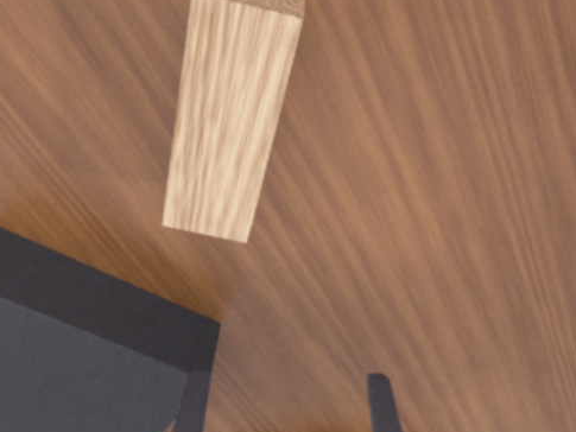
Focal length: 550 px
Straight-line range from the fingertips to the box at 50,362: 19.9 cm.
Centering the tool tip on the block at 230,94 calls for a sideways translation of 2.0 cm left.
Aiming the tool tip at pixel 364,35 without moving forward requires 2.9 cm right and 5.2 cm up.
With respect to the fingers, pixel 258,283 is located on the left.
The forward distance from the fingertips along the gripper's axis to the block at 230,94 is 7.8 cm.
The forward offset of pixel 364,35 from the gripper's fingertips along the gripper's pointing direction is 12.7 cm.
